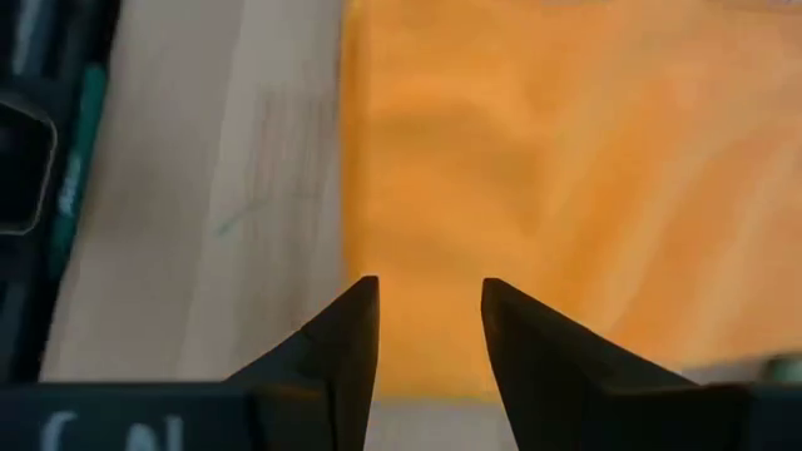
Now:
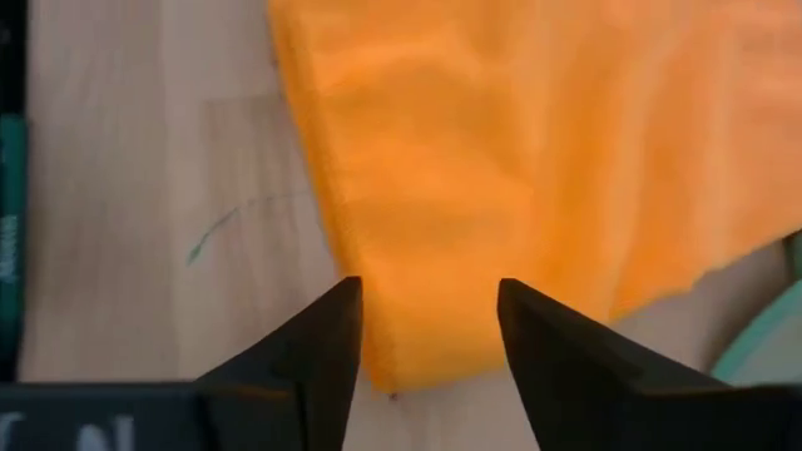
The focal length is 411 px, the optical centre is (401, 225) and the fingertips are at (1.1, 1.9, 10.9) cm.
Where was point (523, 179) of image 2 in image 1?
[536, 236]
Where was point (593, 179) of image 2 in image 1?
[603, 252]
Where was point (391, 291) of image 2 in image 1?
[387, 307]
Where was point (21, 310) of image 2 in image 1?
[73, 241]
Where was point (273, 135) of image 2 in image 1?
[318, 137]
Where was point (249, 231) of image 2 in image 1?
[276, 220]
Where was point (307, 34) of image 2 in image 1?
[372, 54]
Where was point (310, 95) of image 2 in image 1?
[360, 112]
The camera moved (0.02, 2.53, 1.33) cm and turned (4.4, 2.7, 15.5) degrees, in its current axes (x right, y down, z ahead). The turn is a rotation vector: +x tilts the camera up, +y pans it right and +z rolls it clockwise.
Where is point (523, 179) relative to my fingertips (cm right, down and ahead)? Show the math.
Same point in image 1: (536, 236)
Lens distortion: small
Corrected for the turn = (536, 236) rotated by (-4.4, -2.7, -15.5) degrees = (518, 233)
Disparity in y = 233 - 179 = 54 px
Pixels from centre = 233 - 225 = 8 px
Depth = (focal length * move down - pixels from centre * move ahead) / disparity = (411 * 2.53 - 8 * 1.33) / 54 = (1039.83 - 10.64) / 54 = 1029.19 / 54 = 19.1 cm
Right of the camera = (x - centre x) * depth / focal length = (523 - 401) * 19.1 / 411 = 5.7 cm
Down from the camera = (y - centre y) * depth / focal length = (179 - 225) * 19.1 / 411 = -2.1 cm
From the fingertips = (right, down, depth) - fingertips = (5.7, -2.1, 19.1) - (1.1, 1.9, 10.9) = (4.6, -4.0, 8.2) cm
Is that point where the fingertips would close? no
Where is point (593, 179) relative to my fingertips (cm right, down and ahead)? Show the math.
Same point in image 1: (603, 252)
Lens distortion: small
Corrected for the turn = (603, 252) rotated by (-4.4, -2.7, -15.5) degrees = (584, 231)
Disparity in y = 231 - 179 = 52 px
Pixels from centre = 231 - 225 = 6 px
Depth = (focal length * move down - pixels from centre * move ahead) / disparity = (411 * 2.53 - 6 * 1.33) / 52 = (1039.83 - 7.98) / 52 = 1031.85 / 52 = 19.8 cm
Right of the camera = (x - centre x) * depth / focal length = (593 - 401) * 19.8 / 411 = 9.2 cm
Down from the camera = (y - centre y) * depth / focal length = (179 - 225) * 19.8 / 411 = -2.2 cm
From the fingertips = (right, down, depth) - fingertips = (9.2, -2.2, 19.8) - (1.1, 1.9, 10.9) = (8.1, -4.1, 8.9) cm
Is that point where the fingertips would close? no
